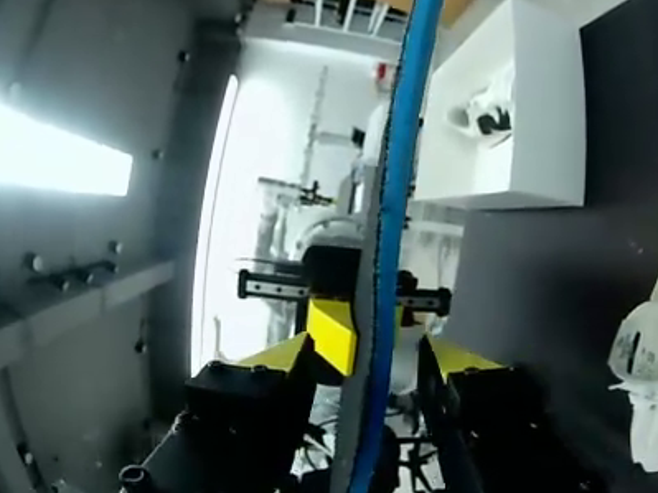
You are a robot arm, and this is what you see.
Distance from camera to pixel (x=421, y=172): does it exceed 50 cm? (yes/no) yes
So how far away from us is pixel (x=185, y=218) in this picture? About 466.9 cm.
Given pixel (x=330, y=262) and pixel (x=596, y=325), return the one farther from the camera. Pixel (x=596, y=325) is more distant.
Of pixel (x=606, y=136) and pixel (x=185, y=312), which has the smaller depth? It looks like pixel (x=606, y=136) is nearer.
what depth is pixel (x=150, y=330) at Roughly 479.8 cm from the viewpoint.
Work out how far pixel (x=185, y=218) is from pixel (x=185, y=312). Around 137.3 cm, point to point.
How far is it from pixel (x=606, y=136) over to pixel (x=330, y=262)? Straight line: 41.6 cm.
